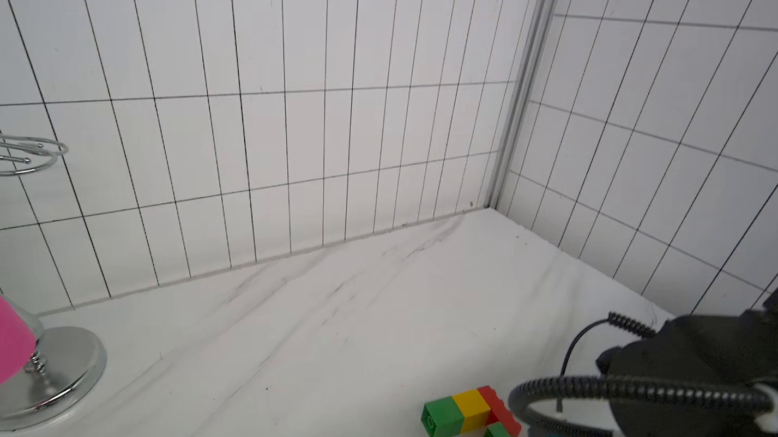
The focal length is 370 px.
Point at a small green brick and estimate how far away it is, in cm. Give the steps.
Position in the image: (444, 418)
Opposite edges: (424, 425), (461, 412)
Size in pixels = √((461 − 424)² + (425 − 412)²) = 39 px
True size ≈ 4.6 cm
Depth = focal length × true size / size in pixels = 370 × 4.6 / 39 = 43.6 cm
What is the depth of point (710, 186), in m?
0.607
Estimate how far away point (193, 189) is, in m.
0.609
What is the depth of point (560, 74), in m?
0.768
